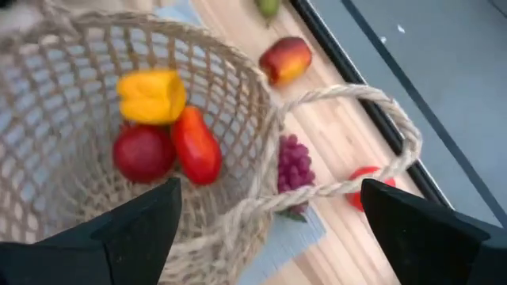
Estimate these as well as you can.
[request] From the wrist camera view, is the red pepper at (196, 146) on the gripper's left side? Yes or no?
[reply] yes
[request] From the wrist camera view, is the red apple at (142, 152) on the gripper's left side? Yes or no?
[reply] yes
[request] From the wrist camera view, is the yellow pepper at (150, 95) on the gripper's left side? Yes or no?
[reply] yes
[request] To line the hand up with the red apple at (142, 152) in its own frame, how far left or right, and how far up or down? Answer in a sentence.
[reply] The sideways and vertical offset from the gripper's axis to the red apple at (142, 152) is 15.6 centimeters to the left and 7.4 centimeters down.
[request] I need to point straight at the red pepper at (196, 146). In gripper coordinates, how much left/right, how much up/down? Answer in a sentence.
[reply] Move 8.4 centimeters to the left and 6.6 centimeters down.
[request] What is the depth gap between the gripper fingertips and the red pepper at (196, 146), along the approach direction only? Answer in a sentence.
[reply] I'd say 21.8 centimeters.
